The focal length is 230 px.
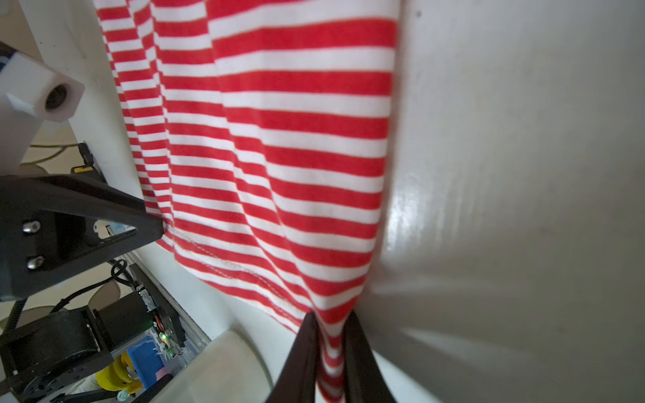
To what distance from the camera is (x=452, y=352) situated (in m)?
0.071

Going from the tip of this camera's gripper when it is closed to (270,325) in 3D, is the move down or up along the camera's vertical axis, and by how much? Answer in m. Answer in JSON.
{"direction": "down", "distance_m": 0.028}

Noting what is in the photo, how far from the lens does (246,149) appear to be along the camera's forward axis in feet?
0.267

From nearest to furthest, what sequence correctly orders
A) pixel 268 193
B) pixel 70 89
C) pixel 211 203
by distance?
pixel 268 193, pixel 211 203, pixel 70 89

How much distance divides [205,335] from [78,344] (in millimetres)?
199

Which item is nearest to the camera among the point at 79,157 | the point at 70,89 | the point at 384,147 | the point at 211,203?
the point at 384,147

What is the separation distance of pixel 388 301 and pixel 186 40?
116 mm

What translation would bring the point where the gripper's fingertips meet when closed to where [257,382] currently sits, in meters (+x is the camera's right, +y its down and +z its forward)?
(-0.054, 0.082, 0.077)

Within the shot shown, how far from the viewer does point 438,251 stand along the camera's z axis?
0.208ft

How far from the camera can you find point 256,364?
0.174 m

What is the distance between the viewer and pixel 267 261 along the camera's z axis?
0.107 metres

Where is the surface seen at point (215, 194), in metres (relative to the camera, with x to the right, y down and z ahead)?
(-0.055, -0.001, 0.108)

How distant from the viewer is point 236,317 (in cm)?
18.5

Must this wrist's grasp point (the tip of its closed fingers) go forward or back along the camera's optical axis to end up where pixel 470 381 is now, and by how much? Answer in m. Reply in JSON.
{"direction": "back", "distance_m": 0.024}

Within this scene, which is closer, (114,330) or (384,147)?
(384,147)

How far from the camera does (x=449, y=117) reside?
1.99 inches

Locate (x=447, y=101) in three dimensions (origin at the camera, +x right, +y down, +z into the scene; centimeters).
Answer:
(2.6, -2.0, 5.0)

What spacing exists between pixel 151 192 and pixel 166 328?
0.304 m

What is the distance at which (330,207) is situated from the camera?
70 mm

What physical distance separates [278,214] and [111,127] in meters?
0.281

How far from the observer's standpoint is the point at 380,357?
9.2cm

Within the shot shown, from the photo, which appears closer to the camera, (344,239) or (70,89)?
(344,239)

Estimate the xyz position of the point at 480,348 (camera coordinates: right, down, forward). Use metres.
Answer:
(0.043, 0.041, 0.065)

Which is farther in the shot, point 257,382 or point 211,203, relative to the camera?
point 257,382

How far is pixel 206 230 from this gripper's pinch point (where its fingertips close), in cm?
7.9

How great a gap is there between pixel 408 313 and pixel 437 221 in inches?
1.37

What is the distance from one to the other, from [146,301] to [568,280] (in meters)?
0.481
